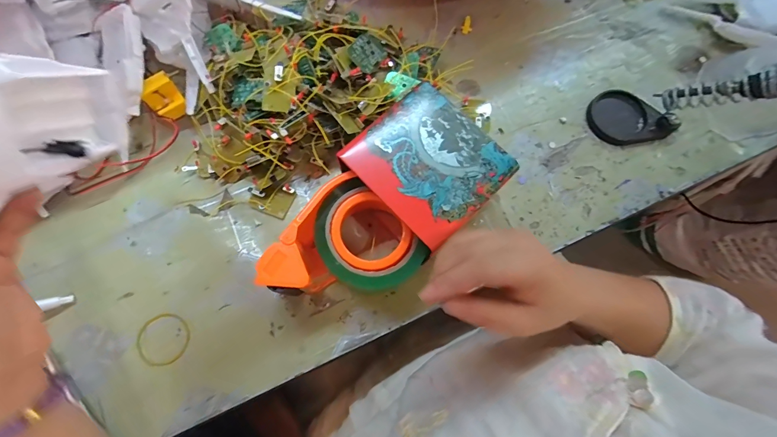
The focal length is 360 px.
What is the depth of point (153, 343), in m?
0.344
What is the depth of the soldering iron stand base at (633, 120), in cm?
40.9
